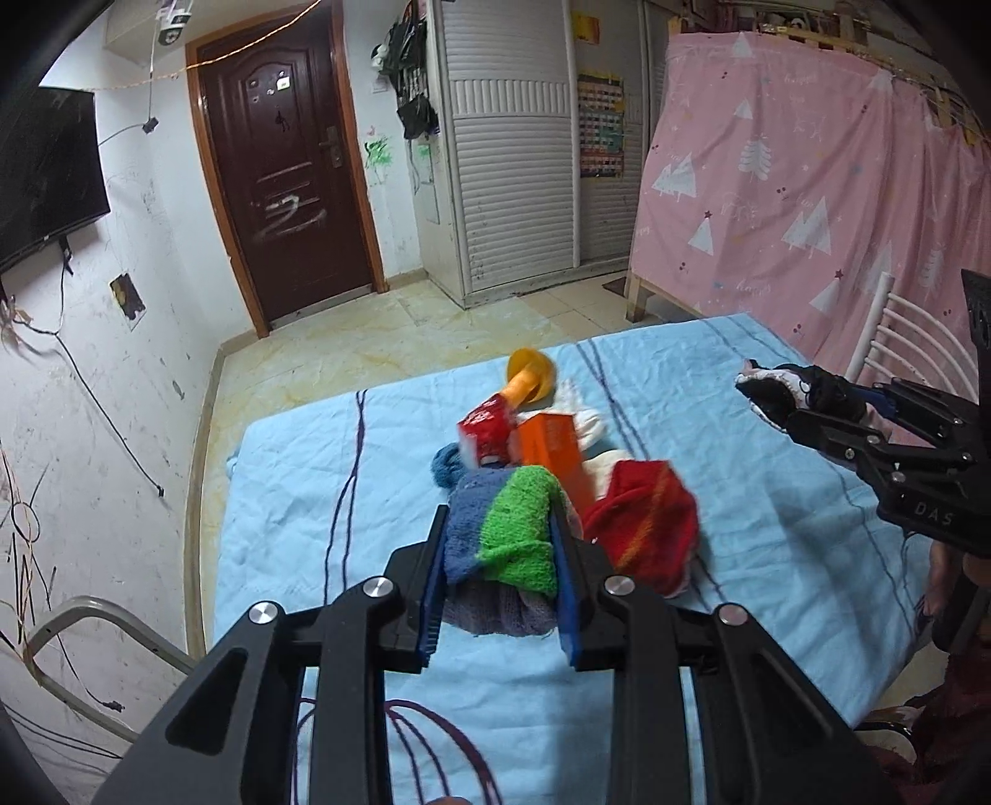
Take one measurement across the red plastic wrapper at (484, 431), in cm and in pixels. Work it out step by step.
Actual size ≈ 3.0 cm
Edge pixels: (458, 434), (515, 428)
Size in pixels = √((515 − 458)² + (434 − 428)²) = 57 px
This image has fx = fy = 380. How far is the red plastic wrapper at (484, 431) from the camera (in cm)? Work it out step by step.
Depth = focal length × actual size / size in pixels = 380 × 3.0 / 57 = 20.0 cm
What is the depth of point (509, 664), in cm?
15.7
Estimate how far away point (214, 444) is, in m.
1.347
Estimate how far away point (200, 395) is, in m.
1.450
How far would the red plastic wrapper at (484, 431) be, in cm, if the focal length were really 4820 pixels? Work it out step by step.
Depth = focal length × actual size / size in pixels = 4820 × 3.0 / 57 = 253.7 cm
